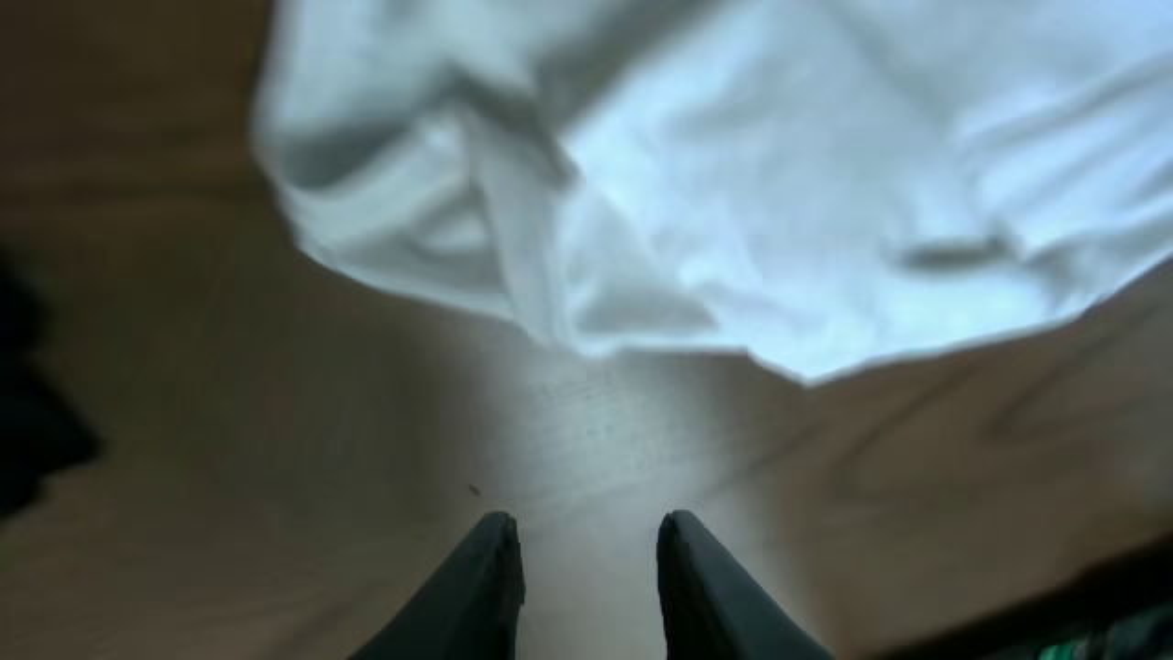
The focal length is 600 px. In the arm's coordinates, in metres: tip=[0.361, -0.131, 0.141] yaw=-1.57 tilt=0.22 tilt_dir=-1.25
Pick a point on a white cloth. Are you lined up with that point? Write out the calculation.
White cloth: pixel (833, 186)
Spot straight below the gripper: (511, 278)
Error right in the image ≈ 0.130 m
Error up in the image ≈ 0.032 m
Image right, in the arm's axes = (cos(yaw), sin(yaw)) = (cos(-1.57), sin(-1.57)) = (0.001, -1.000)
Image up, in the arm's axes = (-sin(yaw), cos(yaw)) = (1.000, 0.001)
Move = error right * image right + error up * image up = 0.130 * (0.001, -1.000) + 0.032 * (1.000, 0.001) = (0.032, -0.130) m
Target = tip + move = (0.361, -0.131) + (0.032, -0.130) = (0.393, -0.261) m
Distance to move = sqrt(0.032^2 + (-0.130)^2) = 0.134 m
Lined up (within 0.02 m)? 0.134 >= 0.02, so no
